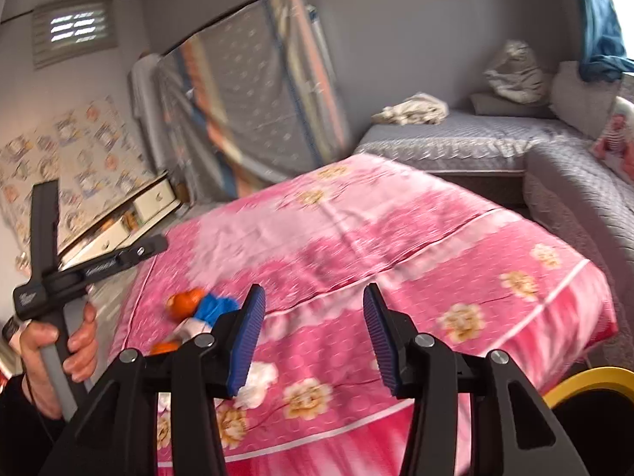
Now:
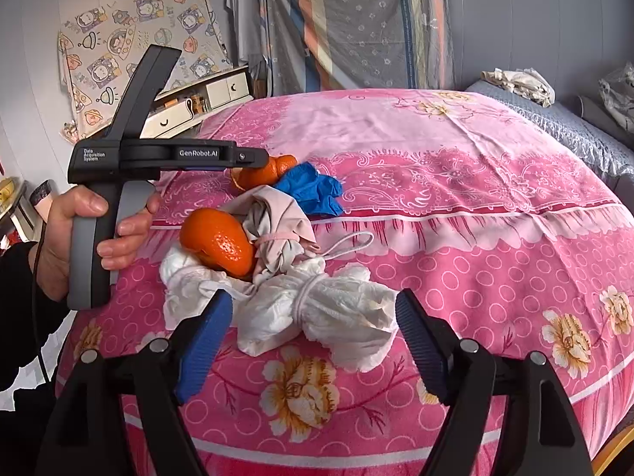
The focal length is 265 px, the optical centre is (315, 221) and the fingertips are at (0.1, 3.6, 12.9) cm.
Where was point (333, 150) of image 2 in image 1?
[233, 269]
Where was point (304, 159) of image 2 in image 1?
[214, 284]
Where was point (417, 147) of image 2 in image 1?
[291, 247]
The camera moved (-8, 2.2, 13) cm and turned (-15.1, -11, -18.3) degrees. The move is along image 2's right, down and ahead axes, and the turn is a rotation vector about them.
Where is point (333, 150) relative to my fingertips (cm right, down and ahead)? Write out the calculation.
Same point in image 1: (233, 269)
Lens distortion: too large to triangulate
Depth ≈ 33.1 cm
Right of the camera ≈ 2.2 cm
Down from the camera ≈ -9.2 cm
From the fingertips = (right, down, depth) − fingertips = (2.2, -9.2, 33.1) − (0.1, 3.6, 12.9) = (2.1, -12.8, 20.2) cm
Between the fingers? no
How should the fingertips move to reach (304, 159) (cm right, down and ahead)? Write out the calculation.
Same point in image 1: (214, 284)
Lens distortion: too large to triangulate
Depth ≈ 32.0 cm
Right of the camera ≈ -1.4 cm
Down from the camera ≈ -7.7 cm
From the fingertips = (right, down, depth) − fingertips = (-1.4, -7.7, 32.0) − (0.1, 3.6, 12.9) = (-1.5, -11.3, 19.1) cm
Between the fingers? no
